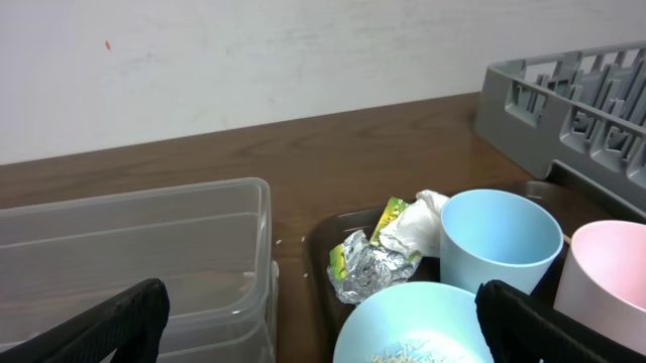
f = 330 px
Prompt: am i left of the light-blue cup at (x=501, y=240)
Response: yes

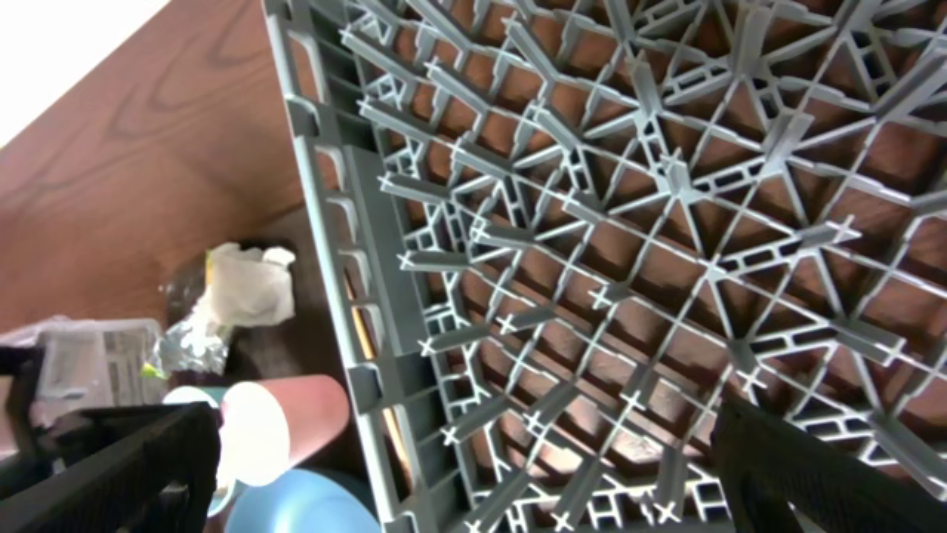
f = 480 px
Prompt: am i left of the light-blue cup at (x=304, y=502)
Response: no

